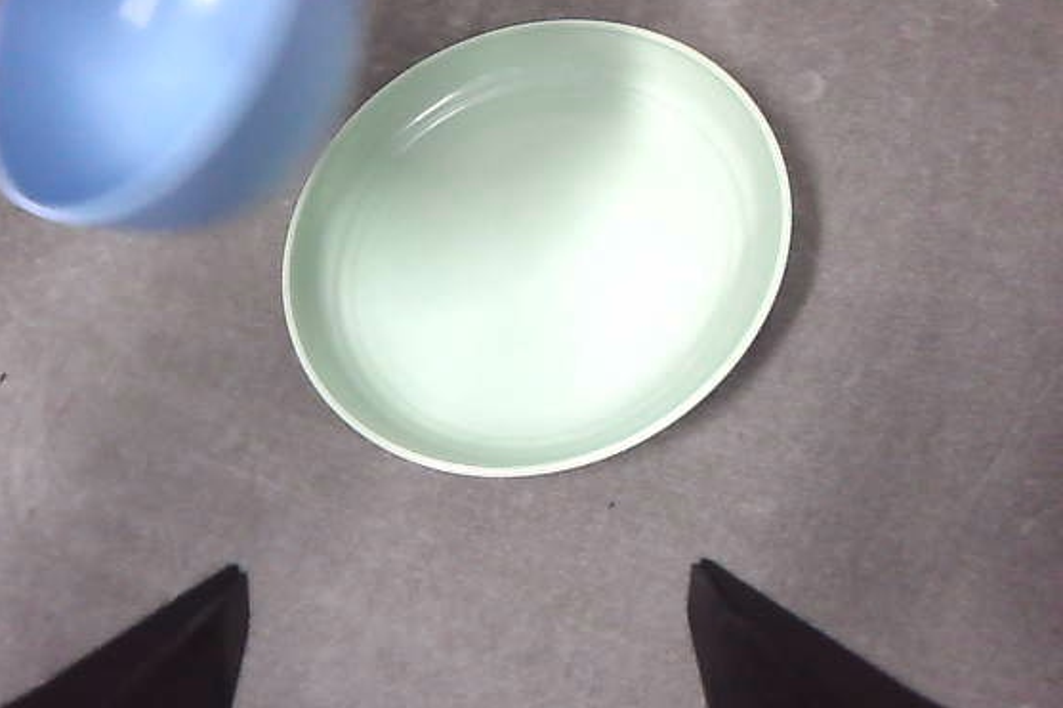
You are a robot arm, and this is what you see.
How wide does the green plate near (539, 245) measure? I'd say 19.7 centimetres.
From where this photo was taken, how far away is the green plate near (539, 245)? It's about 35.3 centimetres away.
